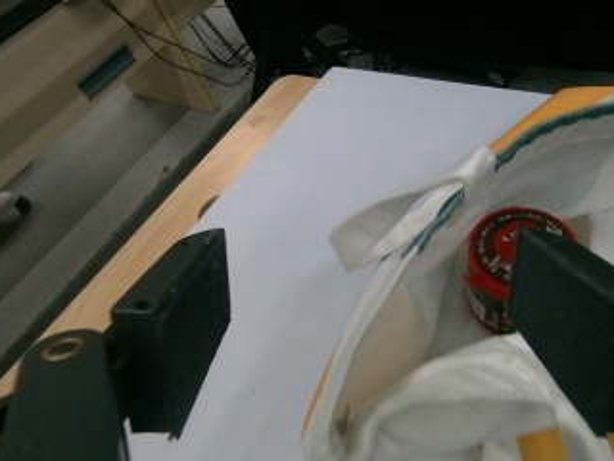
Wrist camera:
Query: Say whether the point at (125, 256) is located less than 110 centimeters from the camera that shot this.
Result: Yes
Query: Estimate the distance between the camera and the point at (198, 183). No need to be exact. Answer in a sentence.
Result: The distance between the lens and the point at (198, 183) is 54 centimeters.
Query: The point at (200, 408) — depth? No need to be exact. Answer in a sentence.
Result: The camera is separated from the point at (200, 408) by 34 centimeters.
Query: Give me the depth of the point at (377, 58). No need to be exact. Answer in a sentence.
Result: The camera depth at the point at (377, 58) is 158 centimeters.
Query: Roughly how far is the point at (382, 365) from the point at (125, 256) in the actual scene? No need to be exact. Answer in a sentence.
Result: The segment joining the point at (382, 365) and the point at (125, 256) has a length of 36 centimeters.
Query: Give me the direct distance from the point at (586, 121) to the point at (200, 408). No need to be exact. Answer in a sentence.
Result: The point at (586, 121) and the point at (200, 408) are 34 centimeters apart.
